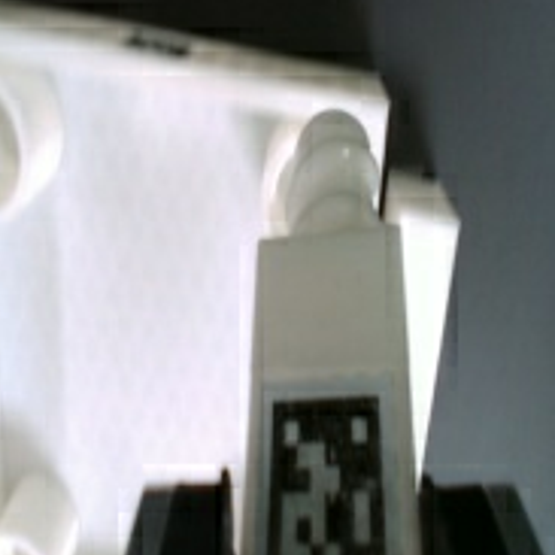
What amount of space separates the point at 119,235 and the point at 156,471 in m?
0.067

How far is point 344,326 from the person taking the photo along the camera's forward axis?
0.271 feet

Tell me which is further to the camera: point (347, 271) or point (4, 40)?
point (4, 40)

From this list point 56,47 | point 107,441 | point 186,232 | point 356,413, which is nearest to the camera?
point 356,413

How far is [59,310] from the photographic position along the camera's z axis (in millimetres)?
210

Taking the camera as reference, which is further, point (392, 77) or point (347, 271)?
point (392, 77)

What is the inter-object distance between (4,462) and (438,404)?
20.0 centimetres

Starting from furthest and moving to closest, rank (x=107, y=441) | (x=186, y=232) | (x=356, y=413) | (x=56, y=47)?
(x=107, y=441) > (x=186, y=232) > (x=56, y=47) > (x=356, y=413)

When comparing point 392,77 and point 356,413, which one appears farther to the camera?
point 392,77

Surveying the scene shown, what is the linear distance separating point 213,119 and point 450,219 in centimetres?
9.3

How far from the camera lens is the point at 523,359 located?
20.8 cm

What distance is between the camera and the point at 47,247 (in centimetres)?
20.4

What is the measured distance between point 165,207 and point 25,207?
0.056m

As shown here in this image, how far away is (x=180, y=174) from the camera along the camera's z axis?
195 millimetres

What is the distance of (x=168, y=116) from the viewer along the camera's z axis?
7.52 inches

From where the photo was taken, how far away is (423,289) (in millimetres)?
176

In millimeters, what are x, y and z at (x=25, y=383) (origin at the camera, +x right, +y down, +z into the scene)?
(-112, 27, 219)

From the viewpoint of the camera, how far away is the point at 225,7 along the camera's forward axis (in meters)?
0.183

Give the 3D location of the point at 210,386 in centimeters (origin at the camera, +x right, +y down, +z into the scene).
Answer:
(-3.0, 2.8, 21.7)

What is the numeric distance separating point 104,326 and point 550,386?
7.76 inches

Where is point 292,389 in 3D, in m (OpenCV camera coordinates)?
(0.003, 0.011, 0.080)

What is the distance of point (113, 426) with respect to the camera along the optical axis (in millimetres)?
224

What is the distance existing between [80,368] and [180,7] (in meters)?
0.101
